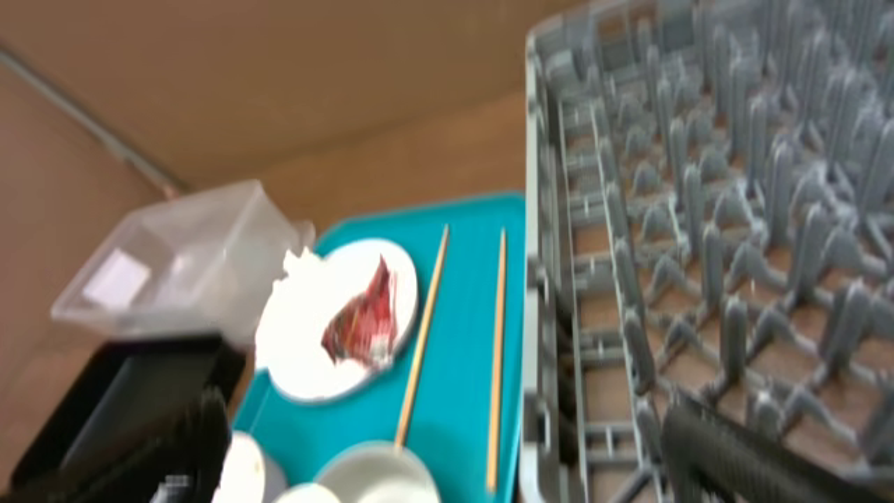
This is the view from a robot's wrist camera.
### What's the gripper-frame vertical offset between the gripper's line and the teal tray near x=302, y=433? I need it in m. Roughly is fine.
down: 0.26 m

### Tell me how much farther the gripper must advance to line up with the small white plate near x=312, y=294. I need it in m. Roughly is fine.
0.37 m

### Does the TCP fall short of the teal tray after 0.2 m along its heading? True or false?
true

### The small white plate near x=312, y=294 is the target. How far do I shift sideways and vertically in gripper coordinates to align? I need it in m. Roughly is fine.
left: 0.15 m and down: 0.18 m

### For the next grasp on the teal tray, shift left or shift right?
left

